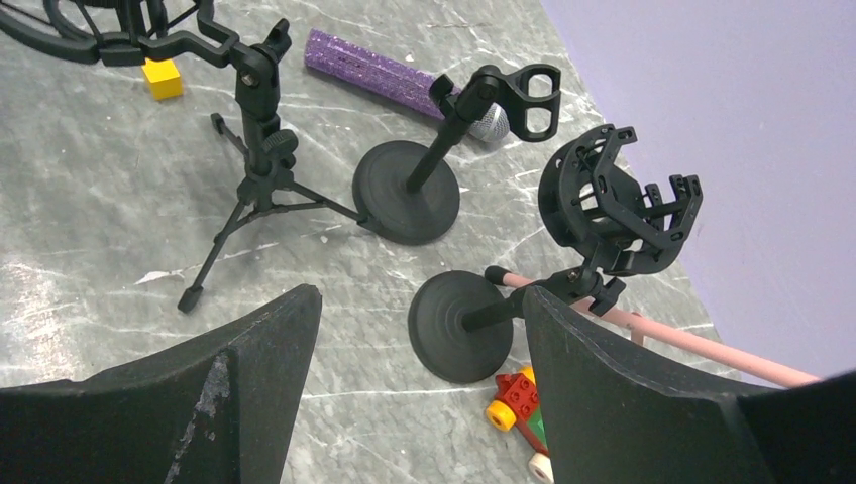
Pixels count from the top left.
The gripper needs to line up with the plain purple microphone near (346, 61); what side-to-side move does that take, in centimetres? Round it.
Something like 9 centimetres left.

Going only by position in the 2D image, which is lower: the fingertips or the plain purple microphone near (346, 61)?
In the 2D image, the fingertips appear lower than the plain purple microphone near (346, 61).

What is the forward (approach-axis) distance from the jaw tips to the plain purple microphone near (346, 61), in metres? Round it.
Approximately 0.35 metres.

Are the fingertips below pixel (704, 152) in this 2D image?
Yes.

